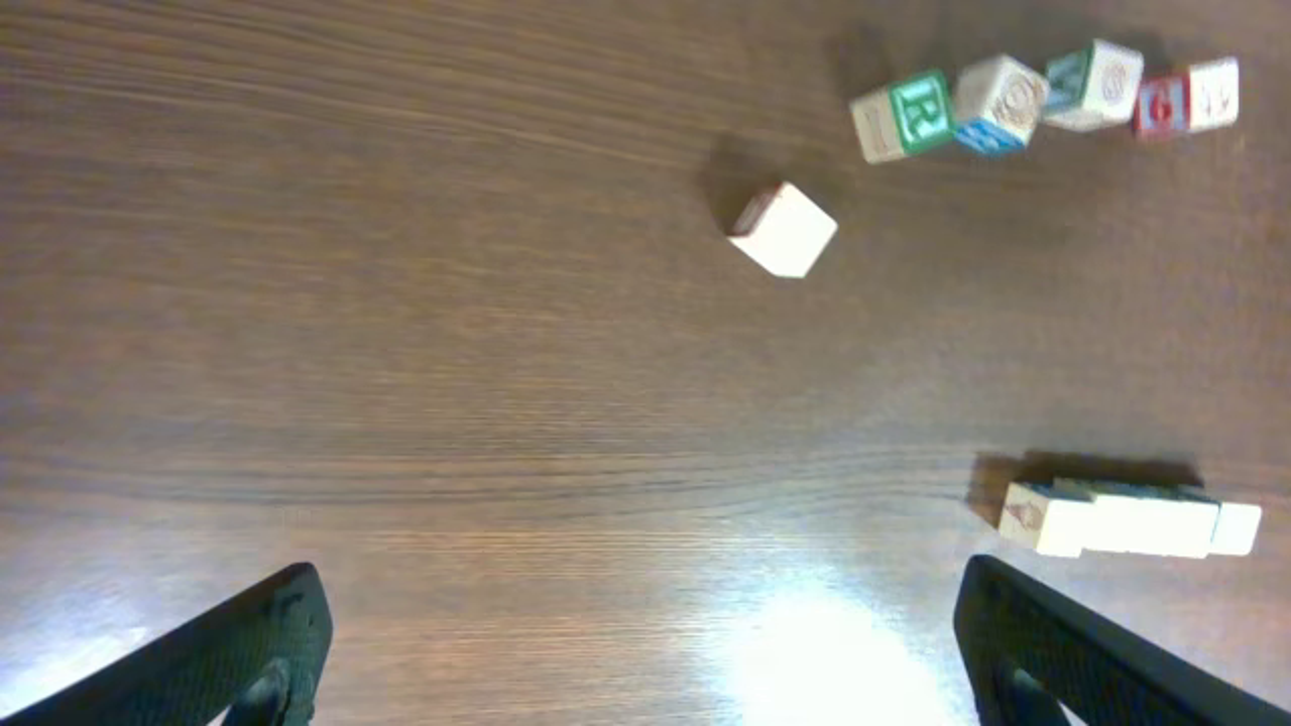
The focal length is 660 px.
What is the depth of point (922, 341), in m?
0.347
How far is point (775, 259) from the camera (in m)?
0.290
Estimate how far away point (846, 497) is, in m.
0.350
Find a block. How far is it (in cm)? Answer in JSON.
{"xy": [1001, 89], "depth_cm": 30.1}
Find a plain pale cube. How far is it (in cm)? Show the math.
Location: (1045, 515)
Edges: (1036, 550), (1054, 490)
Size in pixels = √((1054 - 1036)² + (550 - 490)²) = 63 px
Real size ≈ 3.4 cm
Depth = focal length · real size / size in pixels = 660 · 3.4 / 63 = 35.6 cm
